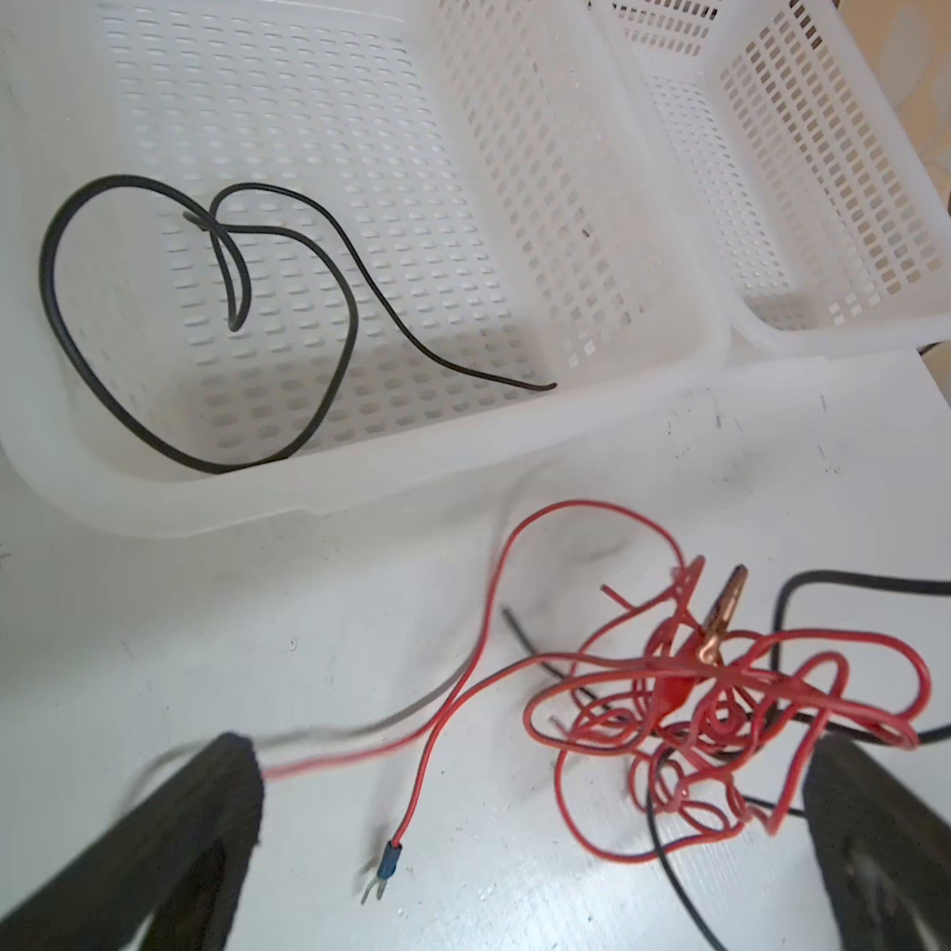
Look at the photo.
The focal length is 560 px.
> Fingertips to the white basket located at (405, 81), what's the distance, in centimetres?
~39.3cm
